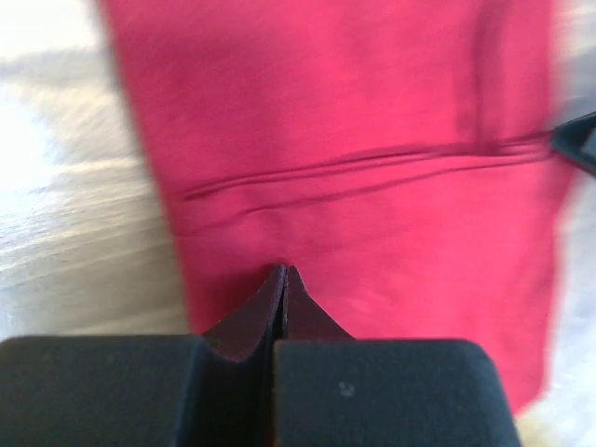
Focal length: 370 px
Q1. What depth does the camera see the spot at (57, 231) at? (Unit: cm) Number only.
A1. 11.8

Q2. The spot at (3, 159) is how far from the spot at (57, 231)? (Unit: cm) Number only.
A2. 2.5

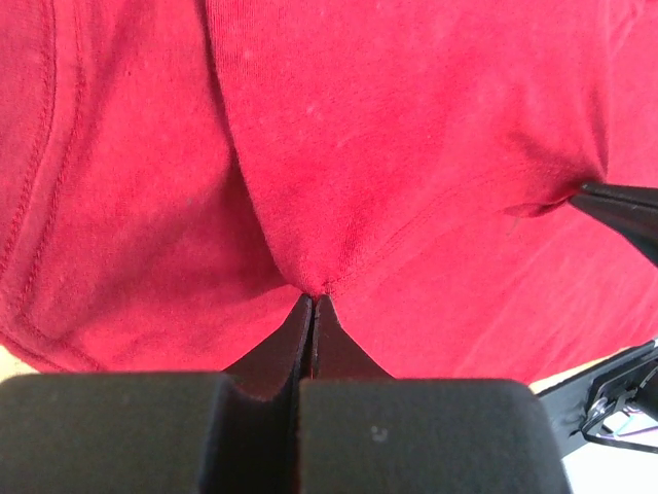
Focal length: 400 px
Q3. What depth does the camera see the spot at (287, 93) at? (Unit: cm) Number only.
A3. 14.2

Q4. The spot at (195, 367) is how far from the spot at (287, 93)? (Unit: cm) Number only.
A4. 11.9

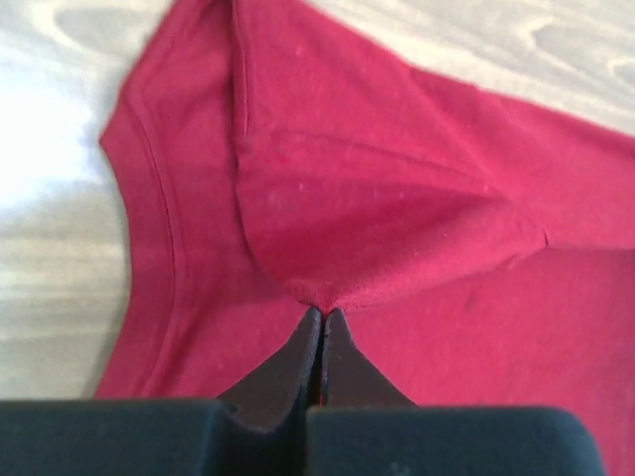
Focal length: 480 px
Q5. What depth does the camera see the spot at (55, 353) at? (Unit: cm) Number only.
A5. 20.6

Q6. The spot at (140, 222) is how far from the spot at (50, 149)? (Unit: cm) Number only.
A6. 4.6

